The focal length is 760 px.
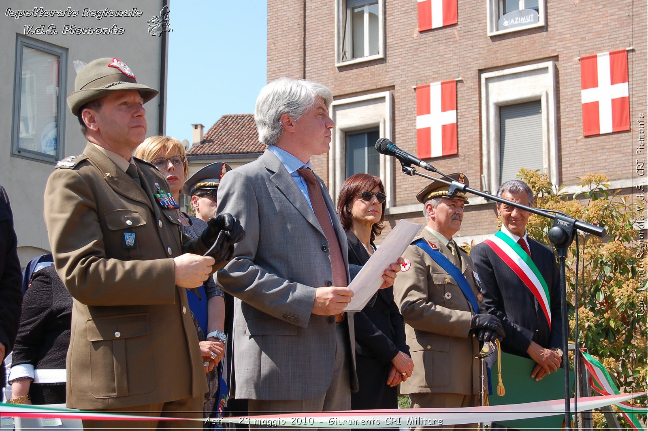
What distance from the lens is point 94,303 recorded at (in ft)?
9.35

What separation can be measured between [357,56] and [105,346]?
60.5 feet

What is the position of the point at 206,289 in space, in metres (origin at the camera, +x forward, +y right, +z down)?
(4.71, -0.73, 0.46)

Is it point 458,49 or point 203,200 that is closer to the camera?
point 203,200

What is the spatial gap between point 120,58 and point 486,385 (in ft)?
35.9

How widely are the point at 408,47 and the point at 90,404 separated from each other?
17586 millimetres

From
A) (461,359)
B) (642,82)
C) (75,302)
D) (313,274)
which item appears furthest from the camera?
(642,82)

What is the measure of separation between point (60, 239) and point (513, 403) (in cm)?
403

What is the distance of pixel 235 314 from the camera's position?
3.83 m

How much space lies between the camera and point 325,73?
20.8 m

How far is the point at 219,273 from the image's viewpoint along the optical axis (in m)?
3.62

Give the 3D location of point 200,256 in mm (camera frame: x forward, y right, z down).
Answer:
(2957, -480, 160)

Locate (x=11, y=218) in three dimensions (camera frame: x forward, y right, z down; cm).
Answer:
(358, -148, 1)

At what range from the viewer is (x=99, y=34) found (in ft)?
45.1

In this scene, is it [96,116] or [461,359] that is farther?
[461,359]

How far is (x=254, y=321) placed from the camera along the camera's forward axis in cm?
362

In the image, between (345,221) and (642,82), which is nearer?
(345,221)

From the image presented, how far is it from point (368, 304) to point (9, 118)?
9525mm

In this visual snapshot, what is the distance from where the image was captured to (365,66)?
20.1 m

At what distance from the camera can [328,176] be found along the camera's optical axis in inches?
802

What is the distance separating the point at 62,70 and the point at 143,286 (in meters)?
11.1

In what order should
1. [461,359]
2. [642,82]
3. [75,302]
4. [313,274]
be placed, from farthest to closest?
[642,82] > [461,359] > [313,274] > [75,302]

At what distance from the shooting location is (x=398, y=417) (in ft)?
11.6
